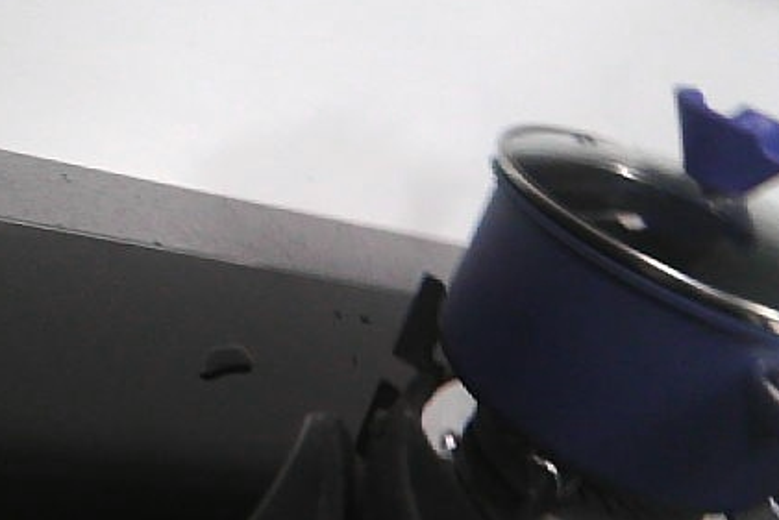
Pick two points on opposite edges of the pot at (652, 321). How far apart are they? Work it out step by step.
Physical span ≈ 14.0 cm
Opposite edges: (679, 170), (708, 509)
Span in pixels = √((708 - 679)² + (509 - 170)²) = 340 px
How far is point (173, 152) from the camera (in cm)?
58.6
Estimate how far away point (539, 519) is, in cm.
37.0
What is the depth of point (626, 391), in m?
0.315
